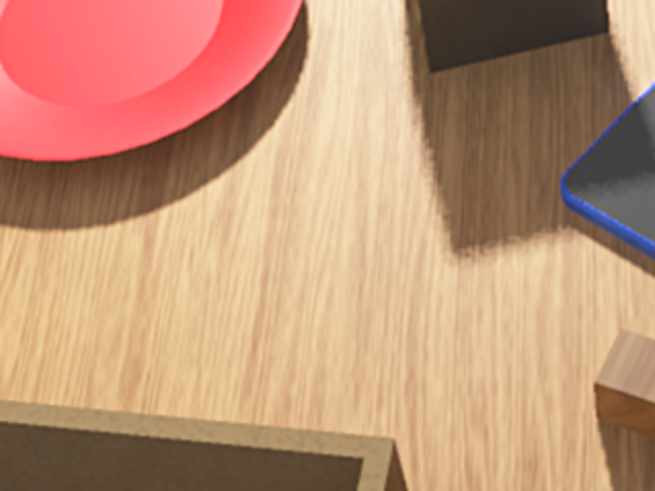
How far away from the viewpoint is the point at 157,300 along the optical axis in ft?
2.05

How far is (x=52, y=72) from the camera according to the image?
0.70m

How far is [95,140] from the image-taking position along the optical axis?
2.157 feet

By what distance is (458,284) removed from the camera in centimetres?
60.5

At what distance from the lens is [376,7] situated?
696mm

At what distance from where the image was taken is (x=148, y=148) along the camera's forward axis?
2.200ft

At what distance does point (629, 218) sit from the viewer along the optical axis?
59.9 centimetres
